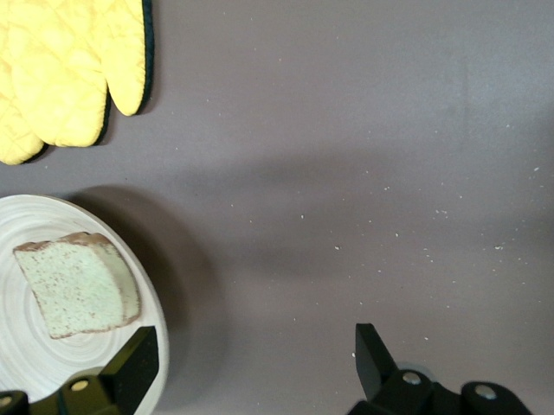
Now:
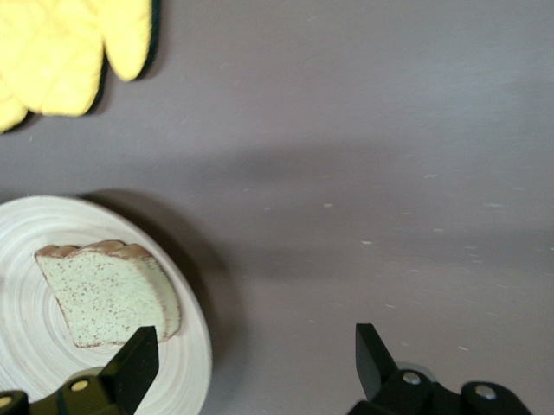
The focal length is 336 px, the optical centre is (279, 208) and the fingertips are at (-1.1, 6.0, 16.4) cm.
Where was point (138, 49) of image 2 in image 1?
[136, 89]
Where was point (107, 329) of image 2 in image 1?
[77, 318]
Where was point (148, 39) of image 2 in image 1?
[144, 81]
